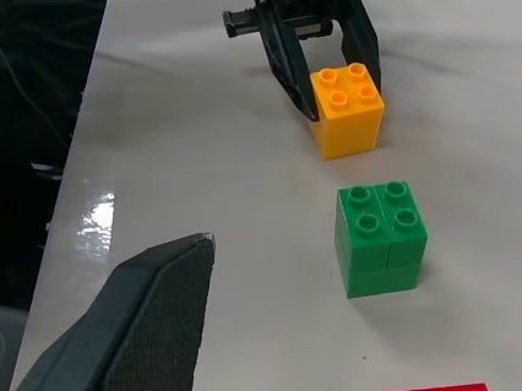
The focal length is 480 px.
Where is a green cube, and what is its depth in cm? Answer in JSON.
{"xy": [408, 235], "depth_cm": 18.9}
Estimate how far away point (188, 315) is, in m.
0.085
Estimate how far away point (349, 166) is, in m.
0.265
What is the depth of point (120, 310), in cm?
6.8
